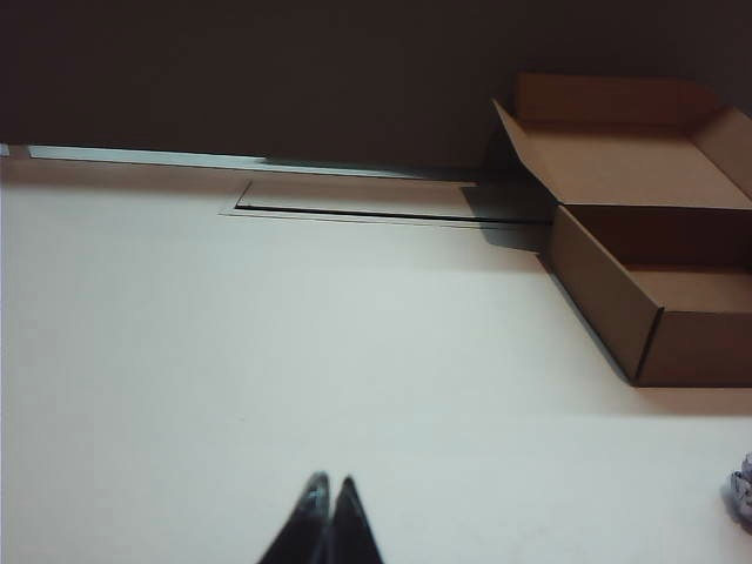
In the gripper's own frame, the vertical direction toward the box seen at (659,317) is down.
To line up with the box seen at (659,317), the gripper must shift right.
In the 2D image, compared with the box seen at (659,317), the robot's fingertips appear lower.
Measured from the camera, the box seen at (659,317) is 34 cm away.
